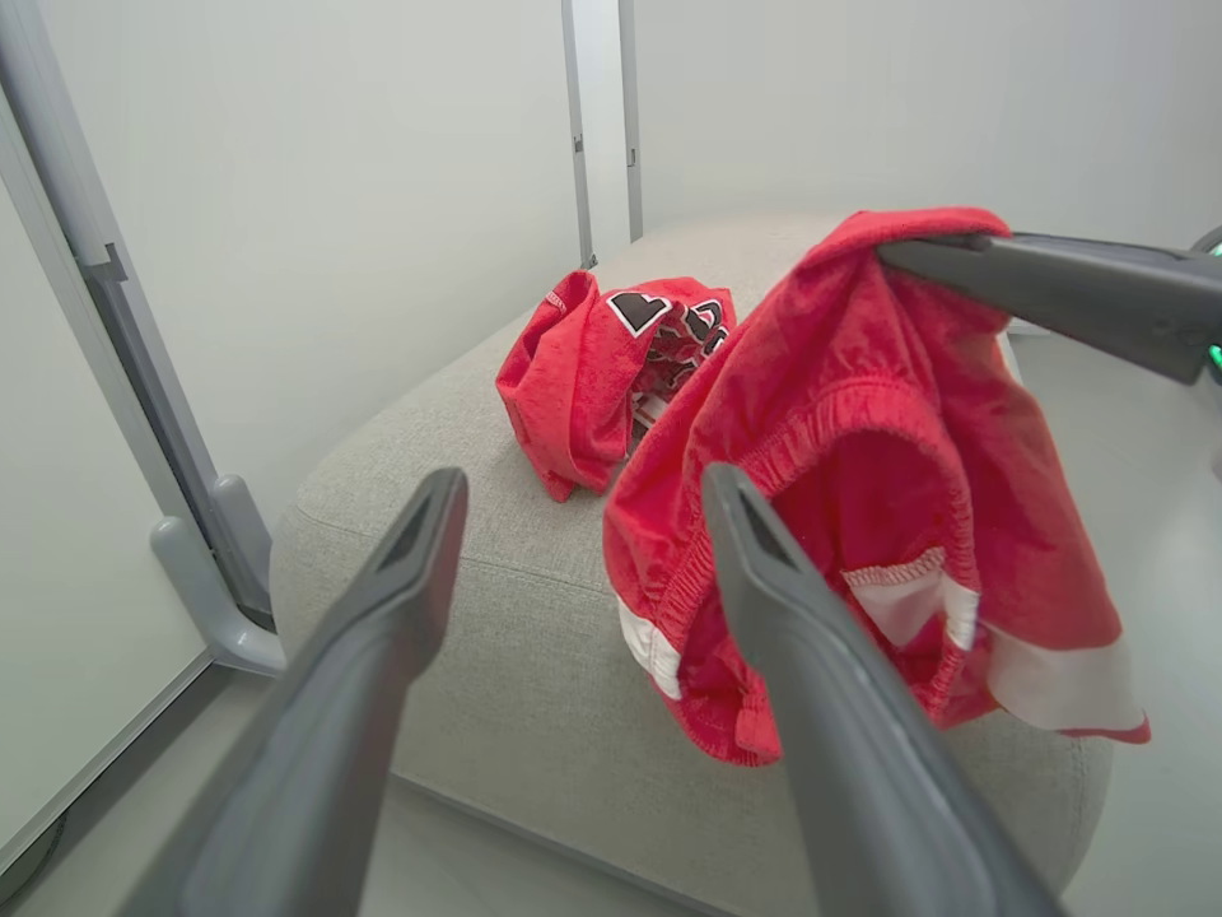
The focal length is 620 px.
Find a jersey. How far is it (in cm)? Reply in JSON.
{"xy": [602, 369], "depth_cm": 36.5}
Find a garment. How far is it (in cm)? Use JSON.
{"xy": [870, 510], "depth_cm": 19.2}
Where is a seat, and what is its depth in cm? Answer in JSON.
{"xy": [500, 638], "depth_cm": 37.3}
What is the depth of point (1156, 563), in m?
0.742
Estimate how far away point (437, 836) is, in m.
0.572
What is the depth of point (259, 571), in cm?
73.4
